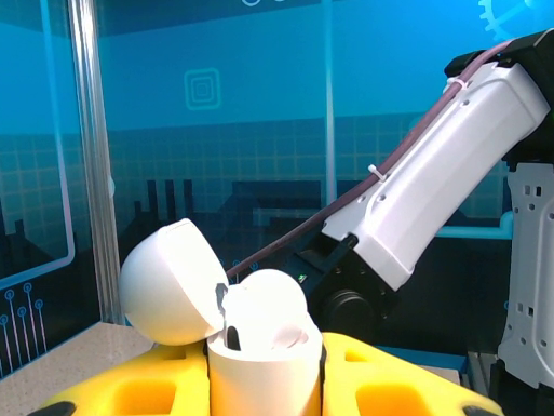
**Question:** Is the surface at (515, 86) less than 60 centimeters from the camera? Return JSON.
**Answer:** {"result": true}

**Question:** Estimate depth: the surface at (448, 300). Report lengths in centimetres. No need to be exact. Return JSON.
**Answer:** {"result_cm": 72}

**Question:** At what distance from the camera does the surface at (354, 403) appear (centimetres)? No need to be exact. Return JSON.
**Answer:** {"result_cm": 6}

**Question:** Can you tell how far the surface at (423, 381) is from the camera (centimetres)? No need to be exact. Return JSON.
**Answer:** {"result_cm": 7}

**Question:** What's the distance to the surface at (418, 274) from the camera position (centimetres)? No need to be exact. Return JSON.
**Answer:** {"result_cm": 73}

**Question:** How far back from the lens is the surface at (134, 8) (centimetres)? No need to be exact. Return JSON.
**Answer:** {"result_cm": 81}

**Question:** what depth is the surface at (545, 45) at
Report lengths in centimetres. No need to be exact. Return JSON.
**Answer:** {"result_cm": 29}

